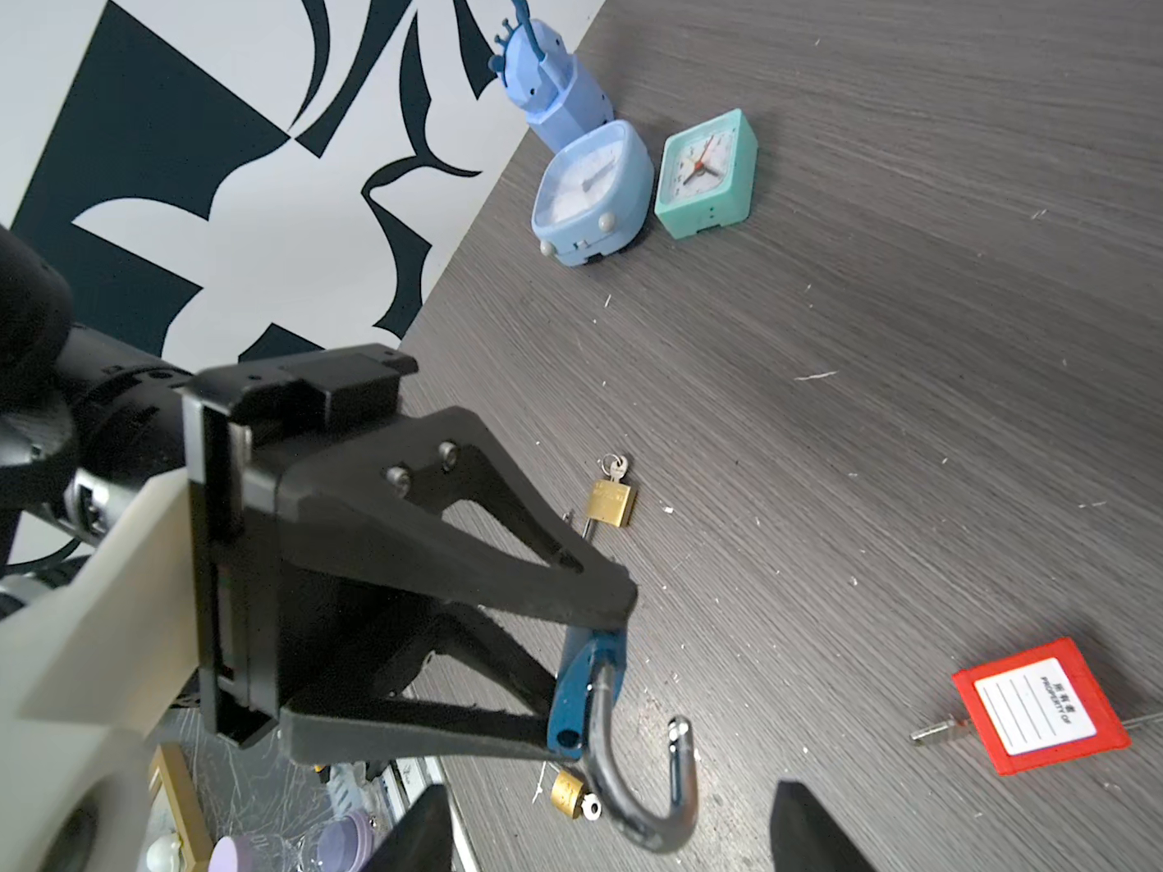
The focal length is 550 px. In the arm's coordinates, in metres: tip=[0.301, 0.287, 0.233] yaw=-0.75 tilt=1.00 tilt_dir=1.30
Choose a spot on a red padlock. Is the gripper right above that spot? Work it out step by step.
Red padlock: at (1038, 705)
Going straight down, the gripper lands at: (882, 754)
Error right in the picture ≈ 0.064 m
Error up in the picture ≈ 0.018 m
Picture right, in the arm's axes = (cos(yaw), sin(yaw)) = (cos(-0.75), sin(-0.75)) = (0.732, -0.682)
Picture up, in the arm's axes = (-sin(yaw), cos(yaw)) = (0.682, 0.732)
Move = error right × picture right + error up × picture up = 0.064 × (0.732, -0.682) + 0.018 × (0.682, 0.732) = (0.059, -0.030) m
Target = tip + move = (0.301, 0.287) + (0.059, -0.030) = (0.360, 0.257) m
Distance to move = √(0.059² + (-0.030)²) = 0.066 m
Lined up (within 0.02 m)? 0.066 ≥ 0.02, so no
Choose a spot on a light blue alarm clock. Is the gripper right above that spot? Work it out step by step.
Light blue alarm clock: at (591, 189)
Going straight down, the gripper lands at: (882, 754)
Error right in the picture ≈ -0.128 m
Error up in the picture ≈ 0.362 m
Picture right, in the arm's axes = (cos(yaw), sin(yaw)) = (cos(-0.75), sin(-0.75)) = (0.732, -0.682)
Picture up, in the arm's axes = (-sin(yaw), cos(yaw)) = (0.682, 0.732)
Move = error right × picture right + error up × picture up = -0.128 × (0.732, -0.682) + 0.362 × (0.682, 0.732) = (0.153, 0.352) m
Target = tip + move = (0.301, 0.287) + (0.153, 0.352) = (0.454, 0.639) m
Distance to move = √(0.153² + 0.352²) = 0.384 m
Lined up (within 0.02 m)? 0.384 ≥ 0.02, so no
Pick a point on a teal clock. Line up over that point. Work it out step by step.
Teal clock: at (707, 172)
Going straight down, the gripper lands at: (882, 754)
Error right in the picture ≈ -0.043 m
Error up in the picture ≈ 0.337 m
Picture right, in the arm's axes = (cos(yaw), sin(yaw)) = (cos(-0.75), sin(-0.75)) = (0.732, -0.682)
Picture up, in the arm's axes = (-sin(yaw), cos(yaw)) = (0.682, 0.732)
Move = error right × picture right + error up × picture up = -0.043 × (0.732, -0.682) + 0.337 × (0.682, 0.732) = (0.198, 0.276) m
Target = tip + move = (0.301, 0.287) + (0.198, 0.276) = (0.499, 0.563) m
Distance to move = √(0.198² + 0.276²) = 0.340 m
Lined up before the move (within 0.02 m)? 0.340 ≥ 0.02, so no
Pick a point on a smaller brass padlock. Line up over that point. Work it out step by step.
Smaller brass padlock: at (567, 792)
Going straight down, the gripper lands at: (882, 754)
Error right in the picture ≈ -0.184 m
Error up in the picture ≈ -0.022 m
Picture right, in the arm's axes = (cos(yaw), sin(yaw)) = (cos(-0.75), sin(-0.75)) = (0.732, -0.682)
Picture up, in the arm's axes = (-sin(yaw), cos(yaw)) = (0.682, 0.732)
Move = error right × picture right + error up × picture up = -0.184 × (0.732, -0.682) + (-0.022) × (0.682, 0.732) = (-0.150, 0.109) m
Target = tip + move = (0.301, 0.287) + (-0.150, 0.109) = (0.151, 0.396) m
Distance to move = √((-0.150)² + 0.109²) = 0.185 m
Lined up before the move (within 0.02 m)? 0.185 ≥ 0.02, so no
